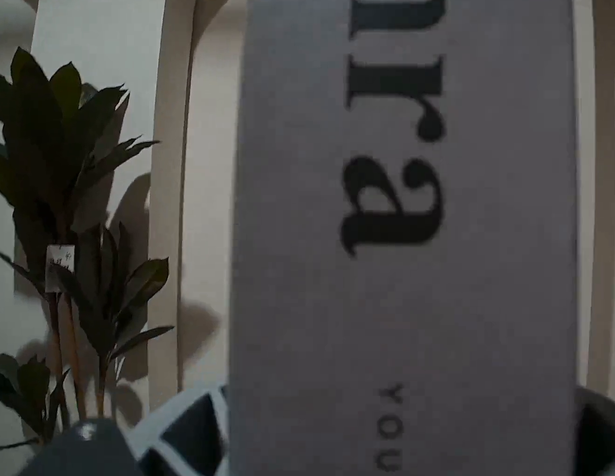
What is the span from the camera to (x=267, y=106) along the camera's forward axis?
2.52 inches

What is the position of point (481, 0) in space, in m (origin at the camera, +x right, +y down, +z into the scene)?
(0.023, -0.034, 0.058)

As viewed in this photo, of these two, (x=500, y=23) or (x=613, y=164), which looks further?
(x=613, y=164)

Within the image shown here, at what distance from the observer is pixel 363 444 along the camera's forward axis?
0.198ft

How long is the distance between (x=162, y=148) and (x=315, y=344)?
1497 mm

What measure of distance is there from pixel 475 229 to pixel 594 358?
1.59 metres

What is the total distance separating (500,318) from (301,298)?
0.03 metres

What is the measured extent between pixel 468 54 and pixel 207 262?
5.164ft

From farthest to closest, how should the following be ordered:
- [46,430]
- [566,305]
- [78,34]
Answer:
1. [78,34]
2. [46,430]
3. [566,305]

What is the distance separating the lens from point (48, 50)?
1481 millimetres

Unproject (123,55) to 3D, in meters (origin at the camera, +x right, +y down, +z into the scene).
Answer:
(-0.579, -0.559, 1.422)

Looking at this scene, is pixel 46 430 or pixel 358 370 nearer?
pixel 358 370

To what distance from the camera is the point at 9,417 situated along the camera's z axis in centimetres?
175.2

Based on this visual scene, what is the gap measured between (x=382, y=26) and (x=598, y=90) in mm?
1626

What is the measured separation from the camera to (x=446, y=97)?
0.06 m

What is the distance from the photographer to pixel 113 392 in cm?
145.1

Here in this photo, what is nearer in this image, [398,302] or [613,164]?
[398,302]

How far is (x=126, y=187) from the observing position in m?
1.42

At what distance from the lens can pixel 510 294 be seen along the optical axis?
0.06 m

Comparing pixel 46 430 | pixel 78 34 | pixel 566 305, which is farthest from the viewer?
pixel 78 34

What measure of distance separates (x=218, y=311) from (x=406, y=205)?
62.05 inches

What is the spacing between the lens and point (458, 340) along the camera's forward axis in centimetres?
5.8

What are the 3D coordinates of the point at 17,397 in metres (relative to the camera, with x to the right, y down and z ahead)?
(-0.789, 0.425, 1.222)
